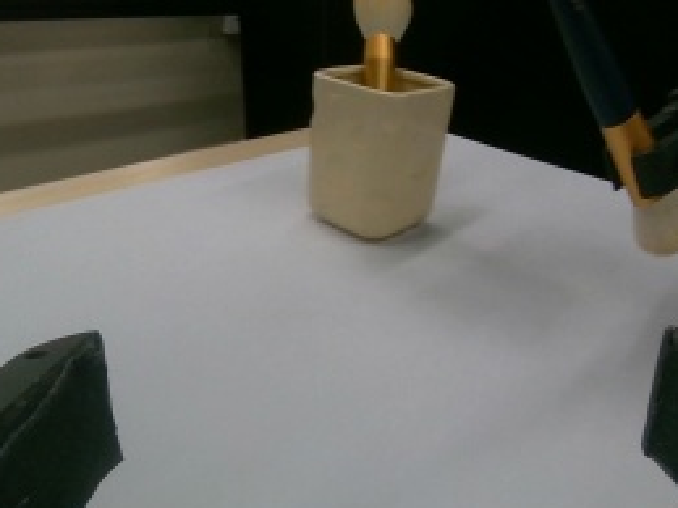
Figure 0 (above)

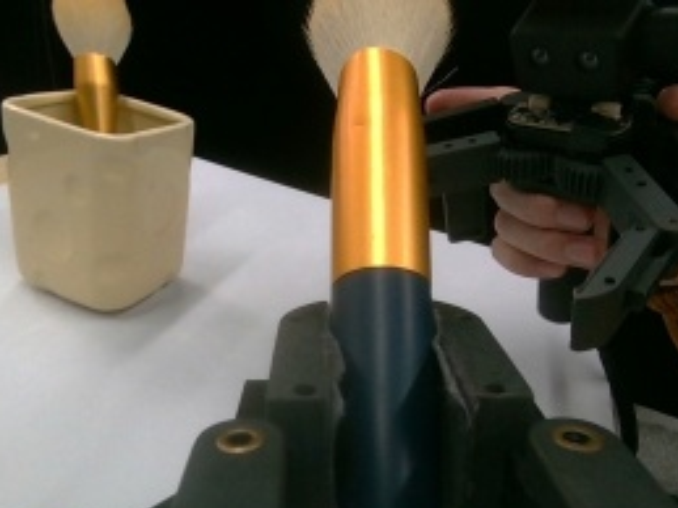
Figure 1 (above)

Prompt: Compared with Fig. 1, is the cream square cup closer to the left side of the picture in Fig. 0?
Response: no

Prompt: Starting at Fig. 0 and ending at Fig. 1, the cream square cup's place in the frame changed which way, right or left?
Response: left

